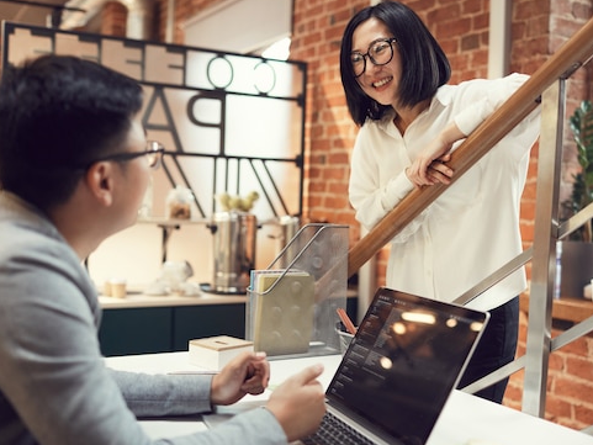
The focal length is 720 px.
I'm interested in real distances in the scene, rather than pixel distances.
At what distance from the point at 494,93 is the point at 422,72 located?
223 millimetres

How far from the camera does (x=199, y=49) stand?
3952mm

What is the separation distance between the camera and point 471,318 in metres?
1.09

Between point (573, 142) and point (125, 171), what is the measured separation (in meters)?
2.47

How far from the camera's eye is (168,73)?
157 inches

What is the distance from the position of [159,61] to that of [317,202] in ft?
4.00

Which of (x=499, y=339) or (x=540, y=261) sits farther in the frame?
(x=499, y=339)

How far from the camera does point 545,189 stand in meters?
1.46

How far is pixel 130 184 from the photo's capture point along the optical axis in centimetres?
92

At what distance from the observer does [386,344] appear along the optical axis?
4.09 feet

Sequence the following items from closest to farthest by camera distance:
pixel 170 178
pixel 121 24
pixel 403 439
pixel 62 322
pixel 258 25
pixel 62 322 → pixel 403 439 → pixel 170 178 → pixel 258 25 → pixel 121 24

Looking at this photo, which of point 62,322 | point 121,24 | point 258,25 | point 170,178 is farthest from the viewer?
point 121,24

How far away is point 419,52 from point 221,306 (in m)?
2.06

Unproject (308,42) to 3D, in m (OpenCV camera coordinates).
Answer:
(0.08, -1.10, 4.39)

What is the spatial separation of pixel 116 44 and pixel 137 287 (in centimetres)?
128

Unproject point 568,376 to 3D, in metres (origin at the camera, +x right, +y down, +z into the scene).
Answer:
(1.08, 0.61, 2.86)

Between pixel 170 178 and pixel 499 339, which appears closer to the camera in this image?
pixel 499 339

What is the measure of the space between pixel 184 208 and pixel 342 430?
2.84 metres

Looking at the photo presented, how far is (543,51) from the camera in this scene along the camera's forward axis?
112 inches

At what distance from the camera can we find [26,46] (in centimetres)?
361

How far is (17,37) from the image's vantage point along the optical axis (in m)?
3.58

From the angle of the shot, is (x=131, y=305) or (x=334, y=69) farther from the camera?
(x=334, y=69)

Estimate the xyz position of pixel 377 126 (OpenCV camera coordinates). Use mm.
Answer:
(225, -266, 1995)
